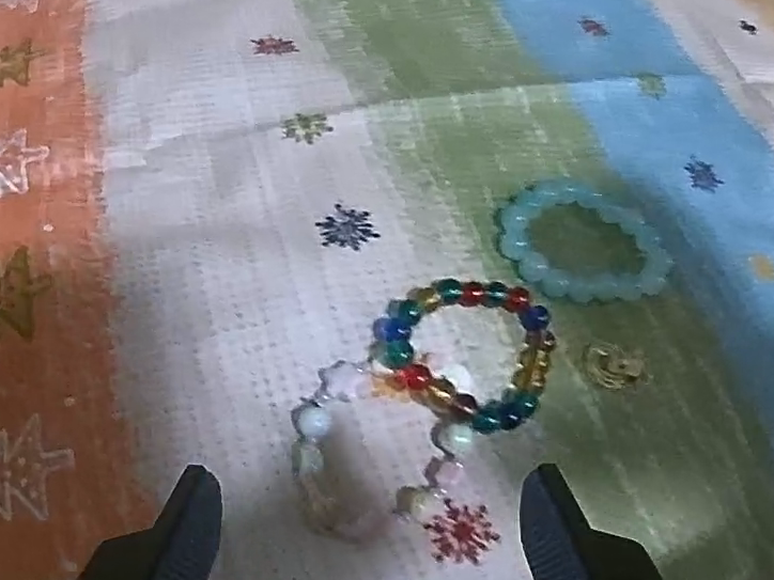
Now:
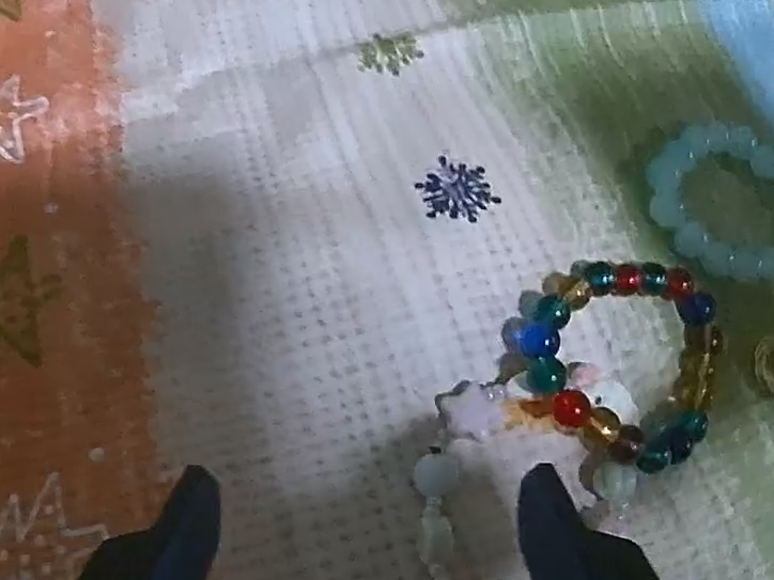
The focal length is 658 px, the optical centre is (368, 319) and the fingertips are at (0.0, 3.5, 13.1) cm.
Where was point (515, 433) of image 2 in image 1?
[380, 399]
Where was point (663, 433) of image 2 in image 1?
[498, 406]
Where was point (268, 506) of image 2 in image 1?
[189, 438]
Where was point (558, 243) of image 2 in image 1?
[421, 267]
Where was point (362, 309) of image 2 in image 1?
[269, 307]
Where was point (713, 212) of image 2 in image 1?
[556, 247]
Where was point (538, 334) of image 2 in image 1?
[397, 328]
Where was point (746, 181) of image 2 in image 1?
[591, 224]
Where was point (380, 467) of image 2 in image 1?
[275, 416]
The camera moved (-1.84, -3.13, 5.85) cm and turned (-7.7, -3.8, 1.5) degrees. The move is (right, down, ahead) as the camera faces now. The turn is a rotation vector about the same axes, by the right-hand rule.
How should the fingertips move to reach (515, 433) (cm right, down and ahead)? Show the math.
In image 1: (380, 399)
Lens distortion: small
Without the rotation = (380, 399) rotated by (7.7, 3.8, -1.5) degrees = (425, 309)
Shift in y = 309 - 433 = -124 px
Pixels from centre = 309 - 319 = -10 px
Depth = (focal length * move down - pixels from centre * move ahead) / shift = (658 * (-3.13) - (-10) * 5.85) / (-124) = (-2059.54 - (-58.5)) / (-124) = -2001.04 / (-124) = 16.1 cm
Right of the camera ≈ 3.7 cm
Down from the camera ≈ 2.9 cm
From the fingertips = (right, down, depth) - fingertips = (3.7, 2.9, 16.1) - (0.0, 3.5, 13.1) = (3.7, -0.6, 3.0) cm
Between the fingers? no
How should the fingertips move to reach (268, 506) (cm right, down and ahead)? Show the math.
In image 1: (189, 438)
Lens distortion: small
Without the rotation = (189, 438) rotated by (7.7, 3.8, -1.5) degrees = (239, 351)
Shift in y = 351 - 506 = -155 px
Pixels from centre = 351 - 319 = 32 px
Depth = (focal length * move down - pixels from centre * move ahead) / shift = (658 * (-3.13) - 32 * 5.85) / (-155) = (-2059.54 - 187.2) / (-155) = -2246.74 / (-155) = 14.5 cm
Right of the camera ≈ -2.3 cm
Down from the camera ≈ 4.3 cm
From the fingertips = (right, down, depth) - fingertips = (-2.3, 4.3, 14.5) - (0.0, 3.5, 13.1) = (-2.3, 0.8, 1.4) cm
Between the fingers? maybe
